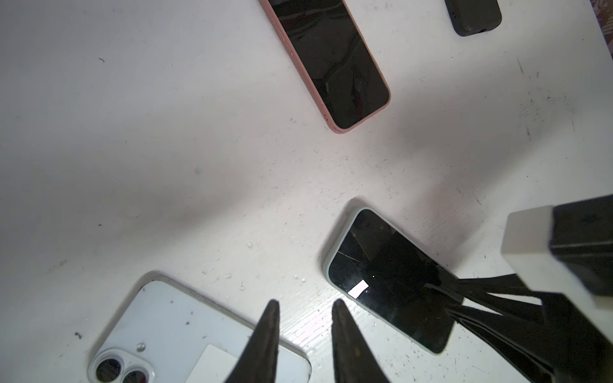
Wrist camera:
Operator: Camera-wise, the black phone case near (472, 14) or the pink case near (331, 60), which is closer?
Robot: the pink case
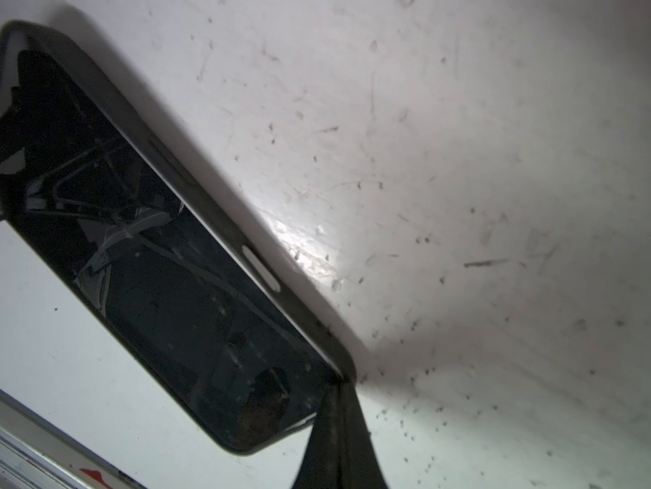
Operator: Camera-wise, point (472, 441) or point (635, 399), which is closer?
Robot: point (635, 399)
